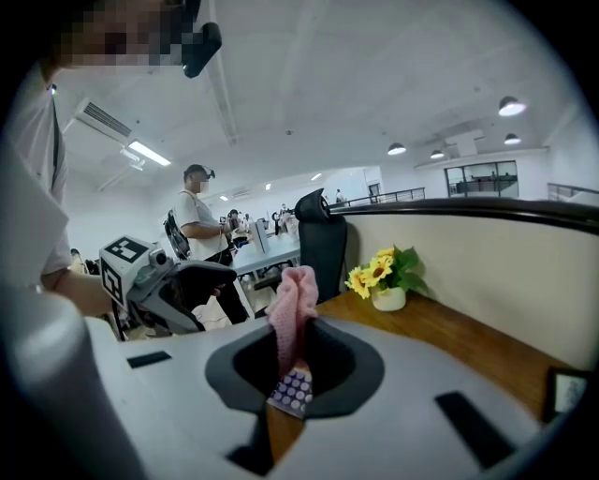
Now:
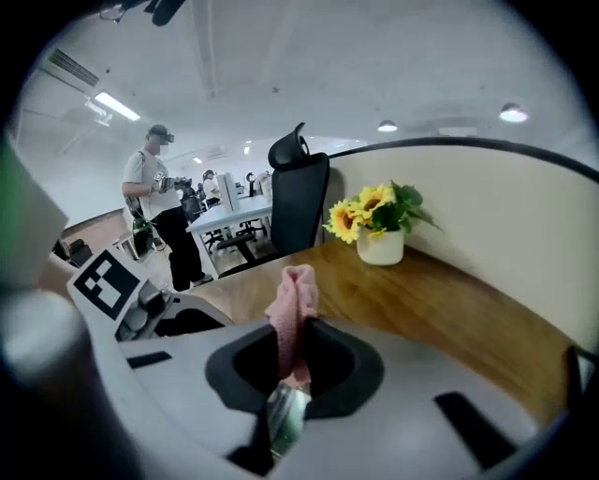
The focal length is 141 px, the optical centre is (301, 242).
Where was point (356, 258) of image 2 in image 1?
[370, 306]
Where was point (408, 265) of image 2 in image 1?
[409, 310]
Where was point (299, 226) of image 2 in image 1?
[325, 272]
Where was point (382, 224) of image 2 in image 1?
[386, 285]
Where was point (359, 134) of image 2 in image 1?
[370, 159]
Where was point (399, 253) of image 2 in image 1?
[402, 301]
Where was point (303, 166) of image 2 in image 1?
[325, 223]
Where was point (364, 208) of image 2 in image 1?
[373, 275]
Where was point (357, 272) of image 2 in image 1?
[370, 317]
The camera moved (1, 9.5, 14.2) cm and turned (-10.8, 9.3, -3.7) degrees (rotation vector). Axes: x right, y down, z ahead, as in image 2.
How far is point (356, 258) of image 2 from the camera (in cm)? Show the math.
Same point in image 1: (370, 306)
Lens distortion: too large to triangulate
Depth ≈ 33.2 cm
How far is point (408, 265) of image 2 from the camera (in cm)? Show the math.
Same point in image 1: (409, 310)
Lens distortion: too large to triangulate
Depth ≈ 27.1 cm
